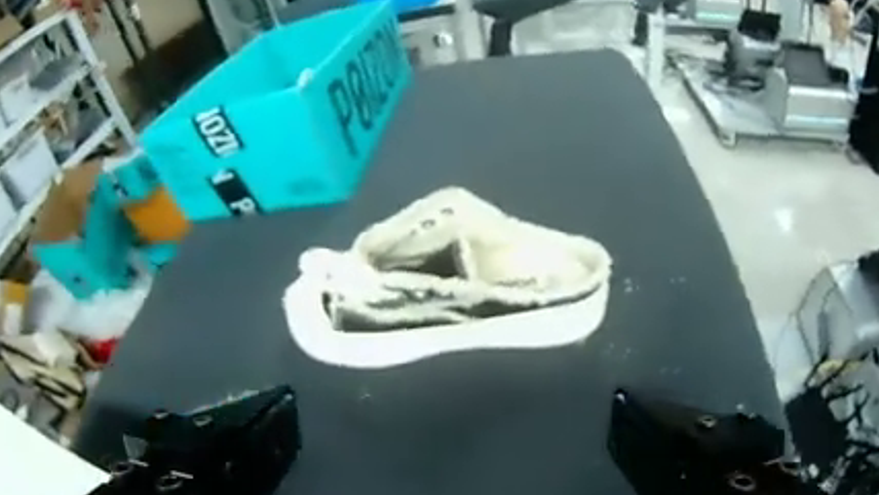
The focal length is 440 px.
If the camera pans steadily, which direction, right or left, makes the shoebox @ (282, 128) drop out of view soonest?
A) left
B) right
B)
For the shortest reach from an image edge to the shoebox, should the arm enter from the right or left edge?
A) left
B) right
A)
